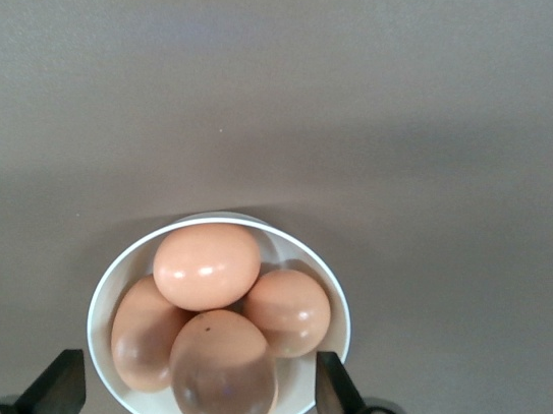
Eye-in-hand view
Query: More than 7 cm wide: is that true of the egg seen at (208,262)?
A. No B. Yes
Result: A. No
